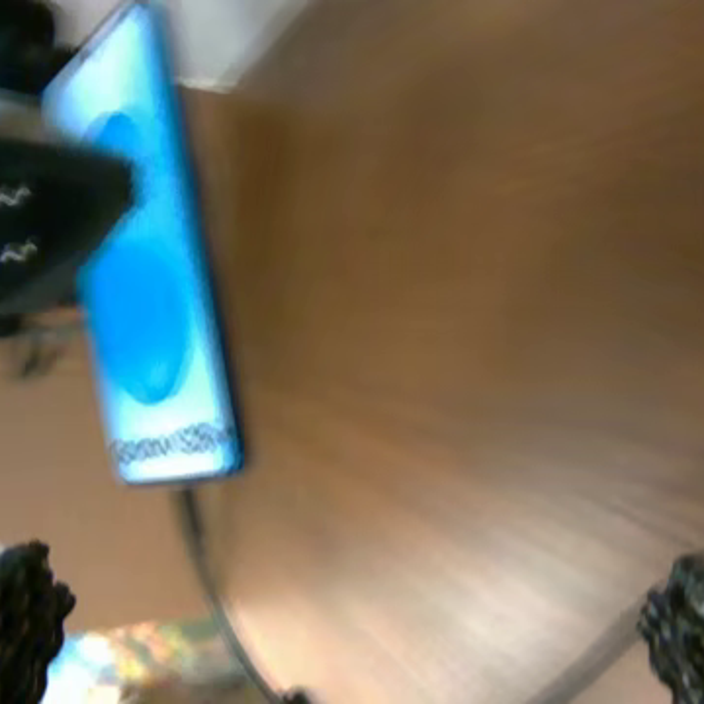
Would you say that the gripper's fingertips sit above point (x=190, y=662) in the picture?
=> yes
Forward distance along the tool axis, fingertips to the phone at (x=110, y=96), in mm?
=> 174
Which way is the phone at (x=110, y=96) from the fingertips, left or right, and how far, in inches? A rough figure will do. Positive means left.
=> +4
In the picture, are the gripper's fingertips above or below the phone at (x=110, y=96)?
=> below
